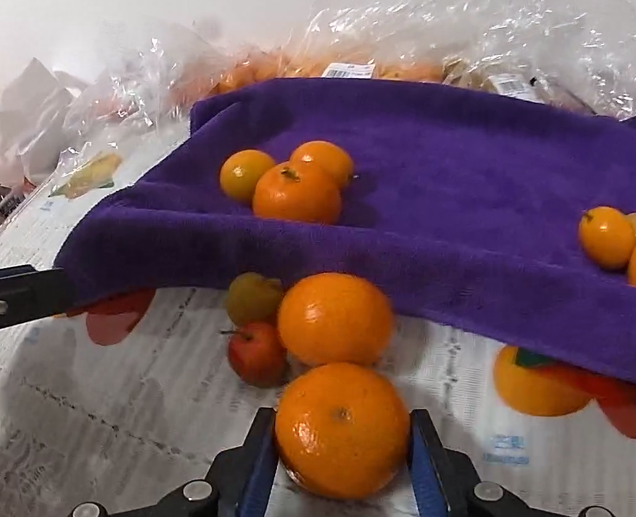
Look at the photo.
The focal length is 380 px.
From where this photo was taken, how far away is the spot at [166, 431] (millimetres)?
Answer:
127 millimetres
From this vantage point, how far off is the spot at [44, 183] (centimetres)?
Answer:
33.9 centimetres
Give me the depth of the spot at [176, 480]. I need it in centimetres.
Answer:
11.2 centimetres
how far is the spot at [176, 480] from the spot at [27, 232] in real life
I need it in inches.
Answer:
11.0 inches
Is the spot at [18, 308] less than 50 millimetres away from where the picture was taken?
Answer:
no
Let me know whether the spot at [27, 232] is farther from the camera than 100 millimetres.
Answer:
yes
